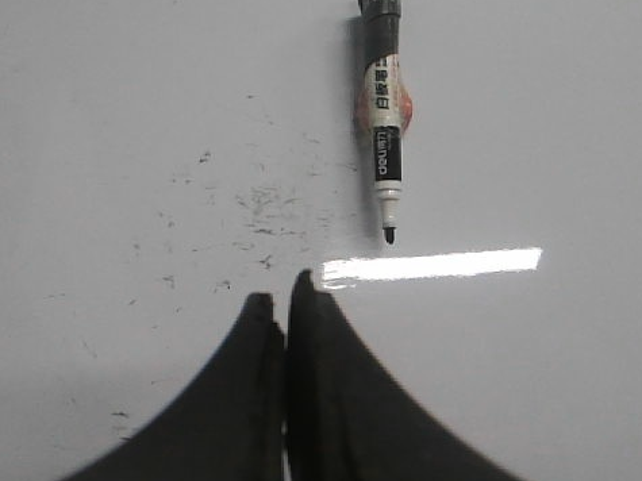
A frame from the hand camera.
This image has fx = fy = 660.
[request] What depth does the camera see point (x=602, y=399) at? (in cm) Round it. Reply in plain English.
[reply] Depth: 35 cm.
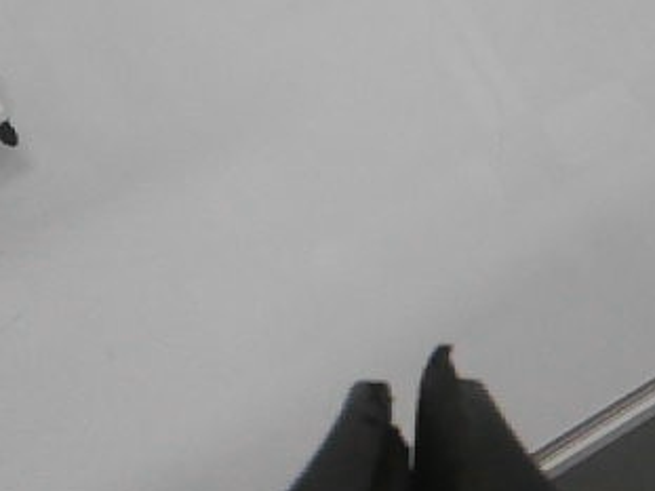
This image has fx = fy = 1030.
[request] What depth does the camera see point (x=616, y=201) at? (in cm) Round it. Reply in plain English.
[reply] Depth: 38 cm.
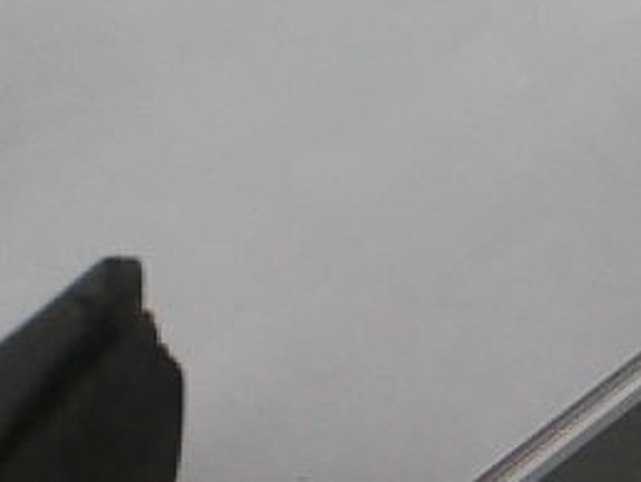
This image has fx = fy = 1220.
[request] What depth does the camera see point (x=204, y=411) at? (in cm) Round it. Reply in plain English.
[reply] Depth: 38 cm.
